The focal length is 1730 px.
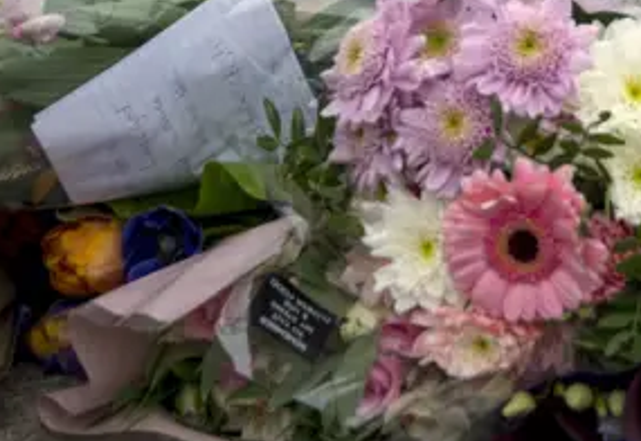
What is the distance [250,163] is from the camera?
1.45 meters

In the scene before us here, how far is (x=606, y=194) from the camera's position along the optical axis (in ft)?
4.37

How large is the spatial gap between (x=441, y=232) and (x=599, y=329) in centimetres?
14

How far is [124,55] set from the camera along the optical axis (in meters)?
1.51

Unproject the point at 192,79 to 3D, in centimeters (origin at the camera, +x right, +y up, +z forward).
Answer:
(-11, 12, 147)

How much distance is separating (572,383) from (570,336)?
0.12ft

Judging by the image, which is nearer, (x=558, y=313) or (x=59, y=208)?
(x=558, y=313)

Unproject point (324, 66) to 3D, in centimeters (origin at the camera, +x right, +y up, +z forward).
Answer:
(0, 14, 154)

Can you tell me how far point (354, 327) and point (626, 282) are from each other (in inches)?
8.4

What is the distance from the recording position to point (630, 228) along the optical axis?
132cm

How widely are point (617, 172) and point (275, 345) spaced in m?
0.30

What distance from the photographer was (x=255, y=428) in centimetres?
139

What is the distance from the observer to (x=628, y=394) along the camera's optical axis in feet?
4.21

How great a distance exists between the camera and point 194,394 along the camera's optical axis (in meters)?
1.41

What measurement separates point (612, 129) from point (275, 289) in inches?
11.5

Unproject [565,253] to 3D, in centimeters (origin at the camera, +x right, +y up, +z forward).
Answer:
(18, -2, 129)

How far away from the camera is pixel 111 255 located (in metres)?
1.48

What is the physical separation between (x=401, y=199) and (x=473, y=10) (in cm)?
17

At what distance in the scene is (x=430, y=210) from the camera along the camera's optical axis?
1355mm
